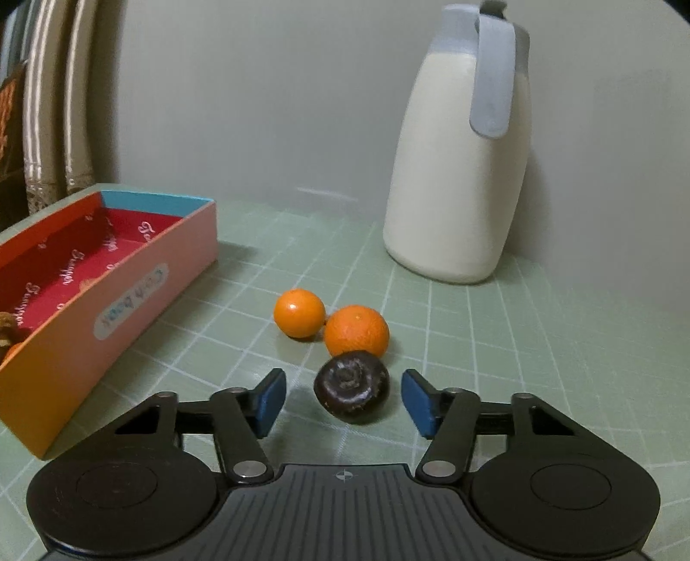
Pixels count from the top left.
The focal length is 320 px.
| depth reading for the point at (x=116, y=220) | 285 millimetres |
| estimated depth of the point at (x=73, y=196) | 424 millimetres |
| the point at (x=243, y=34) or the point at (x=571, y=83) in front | the point at (x=571, y=83) |
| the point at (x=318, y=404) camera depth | 173 millimetres |
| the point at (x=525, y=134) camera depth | 228 millimetres |
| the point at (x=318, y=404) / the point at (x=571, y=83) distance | 467 millimetres |
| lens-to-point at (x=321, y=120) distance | 399 millimetres |
